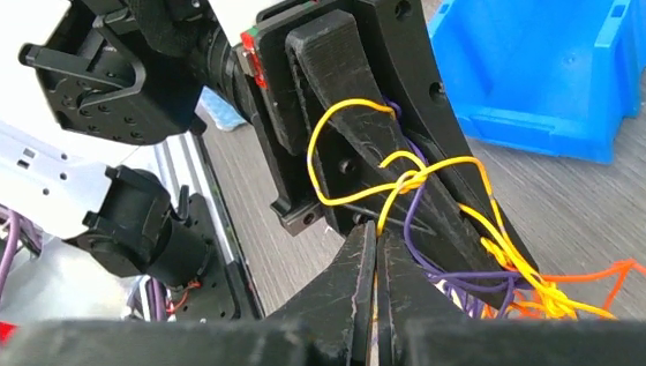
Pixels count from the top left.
Prompt: The point at (98, 68) or the point at (453, 267), farther from camera?
1. the point at (453, 267)
2. the point at (98, 68)
Response: 2

Prompt: What distance separates the point at (275, 16) from the camera?
1. 0.172 metres
2. 0.108 metres
3. 0.067 metres
4. 0.274 metres
Response: 1

Prompt: How long would a straight line from the point at (181, 38) to the point at (328, 117) be?
1. 0.069 metres
2. 0.260 metres
3. 0.108 metres
4. 0.167 metres
Response: 3

Prompt: Estimate depth: the point at (328, 117).
1. 0.319 metres
2. 0.167 metres
Response: 2

Prompt: What's the as-the-crow-flies distance from the point at (275, 16) to the point at (324, 68)?
Response: 0.027 metres

Prompt: The point at (453, 267) to the point at (98, 68), how far?
1. 0.113 metres
2. 0.209 metres
3. 0.386 metres
4. 0.713 metres
Response: 2

